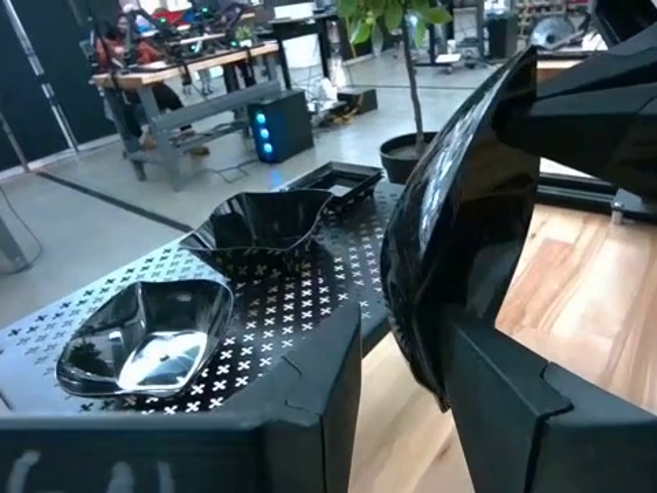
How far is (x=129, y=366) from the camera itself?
0.743 ft

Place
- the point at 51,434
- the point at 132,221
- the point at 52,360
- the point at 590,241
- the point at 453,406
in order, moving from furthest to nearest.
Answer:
the point at 132,221
the point at 590,241
the point at 52,360
the point at 453,406
the point at 51,434

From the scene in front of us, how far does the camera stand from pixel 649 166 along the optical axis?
13.2cm

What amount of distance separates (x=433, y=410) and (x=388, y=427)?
0.131 ft

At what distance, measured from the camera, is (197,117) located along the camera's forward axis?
355.8cm

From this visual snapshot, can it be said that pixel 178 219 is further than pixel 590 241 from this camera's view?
Yes

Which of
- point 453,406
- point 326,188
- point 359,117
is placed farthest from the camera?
point 359,117

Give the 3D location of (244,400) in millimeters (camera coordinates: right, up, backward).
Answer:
(-11, -21, -62)

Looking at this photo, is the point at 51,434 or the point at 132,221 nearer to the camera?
the point at 51,434

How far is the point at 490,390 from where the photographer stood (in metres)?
0.073

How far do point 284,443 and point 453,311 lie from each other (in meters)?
0.068

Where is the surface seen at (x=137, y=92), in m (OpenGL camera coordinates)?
(-1.401, 1.138, -3.403)

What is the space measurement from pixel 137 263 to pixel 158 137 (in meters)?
3.438

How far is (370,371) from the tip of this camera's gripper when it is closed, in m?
0.312

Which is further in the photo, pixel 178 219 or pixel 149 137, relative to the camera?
pixel 149 137

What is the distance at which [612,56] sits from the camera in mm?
135

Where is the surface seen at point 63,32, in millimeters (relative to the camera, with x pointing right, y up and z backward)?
(-2411, 1962, -4266)

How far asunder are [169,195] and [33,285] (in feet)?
3.816

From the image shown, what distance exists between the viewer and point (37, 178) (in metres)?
4.254

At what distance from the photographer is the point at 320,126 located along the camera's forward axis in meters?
4.212

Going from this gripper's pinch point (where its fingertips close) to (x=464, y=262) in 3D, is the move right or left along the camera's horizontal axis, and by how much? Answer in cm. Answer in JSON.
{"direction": "right", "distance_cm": 2.1}

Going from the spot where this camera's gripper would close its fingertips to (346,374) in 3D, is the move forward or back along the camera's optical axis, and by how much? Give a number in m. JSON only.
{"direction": "back", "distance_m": 0.032}

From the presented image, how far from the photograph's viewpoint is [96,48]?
3734 millimetres

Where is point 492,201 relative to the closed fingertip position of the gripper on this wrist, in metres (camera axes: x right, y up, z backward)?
(0.032, 0.034, -0.029)

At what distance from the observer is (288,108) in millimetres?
3604

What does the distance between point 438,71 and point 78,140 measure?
152.98 inches

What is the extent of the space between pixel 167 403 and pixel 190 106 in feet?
11.971
